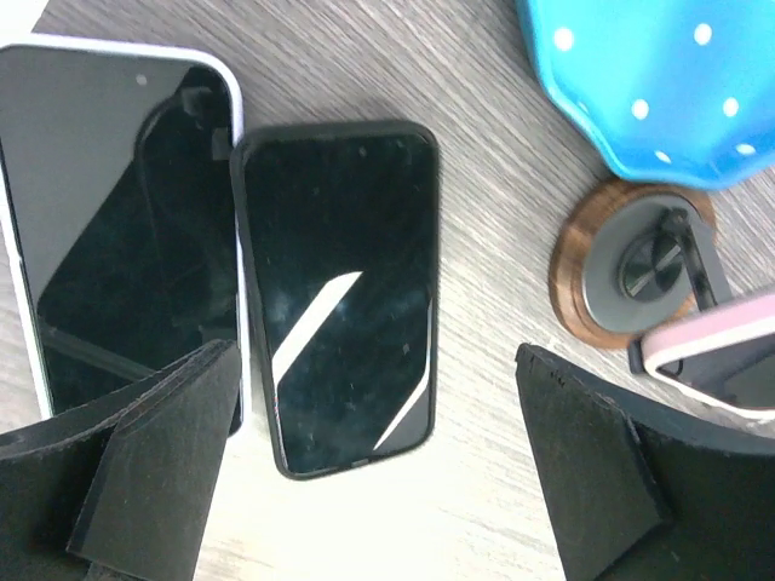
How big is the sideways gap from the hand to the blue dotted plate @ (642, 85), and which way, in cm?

right by 11.0 cm

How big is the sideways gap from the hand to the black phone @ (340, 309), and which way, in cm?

left by 1.6 cm

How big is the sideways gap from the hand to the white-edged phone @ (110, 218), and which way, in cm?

left by 9.0 cm

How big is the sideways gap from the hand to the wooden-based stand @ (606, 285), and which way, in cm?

right by 10.8 cm

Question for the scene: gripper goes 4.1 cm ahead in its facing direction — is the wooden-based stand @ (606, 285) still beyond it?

yes

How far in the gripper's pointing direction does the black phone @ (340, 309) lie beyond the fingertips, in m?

0.038 m

